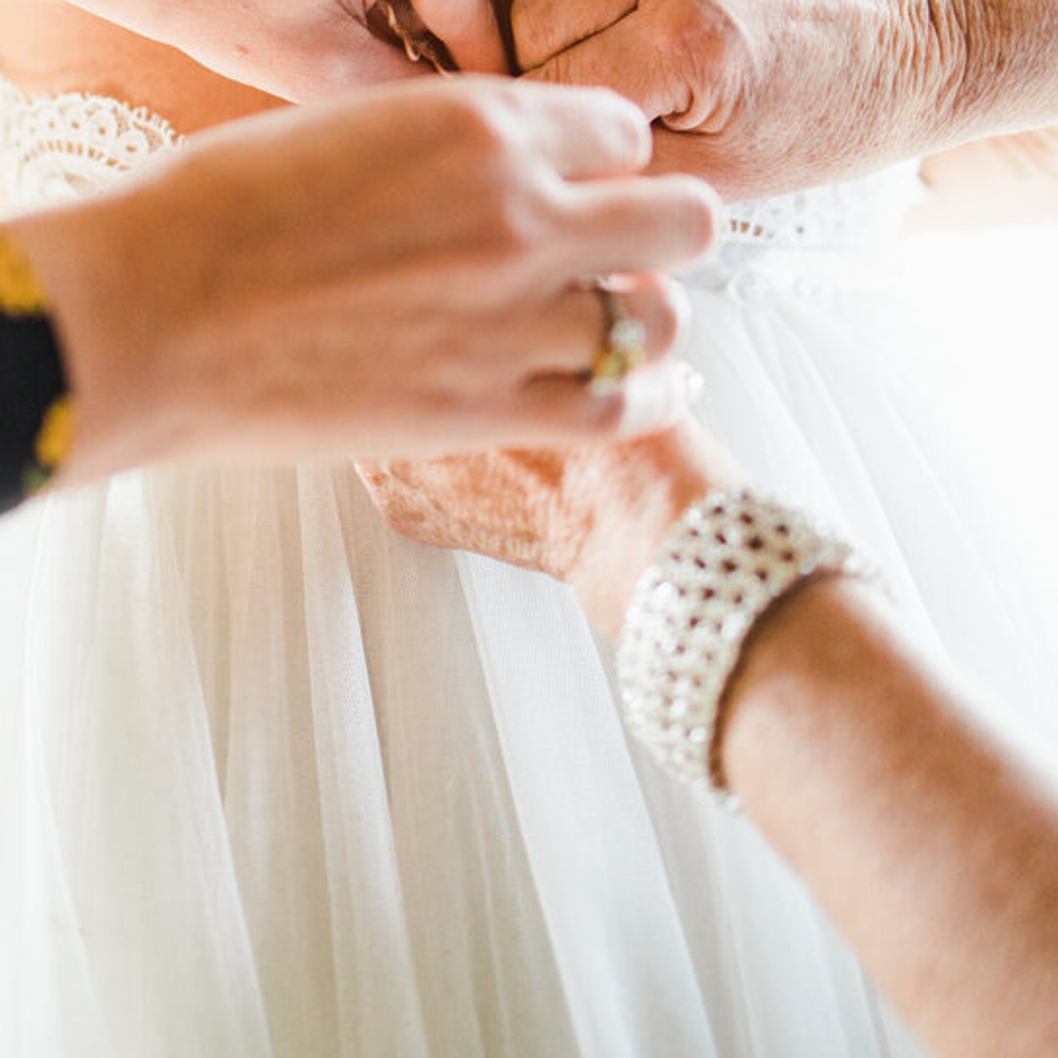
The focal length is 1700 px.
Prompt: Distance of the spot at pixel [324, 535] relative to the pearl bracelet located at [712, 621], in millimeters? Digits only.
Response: 121

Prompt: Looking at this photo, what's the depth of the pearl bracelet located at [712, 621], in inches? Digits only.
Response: 13

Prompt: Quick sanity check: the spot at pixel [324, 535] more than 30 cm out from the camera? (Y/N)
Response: Y.

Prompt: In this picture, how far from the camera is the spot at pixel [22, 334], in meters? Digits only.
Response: 0.25

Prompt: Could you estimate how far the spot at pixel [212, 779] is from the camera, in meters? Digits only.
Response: 0.38

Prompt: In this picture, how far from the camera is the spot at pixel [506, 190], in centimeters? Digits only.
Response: 26

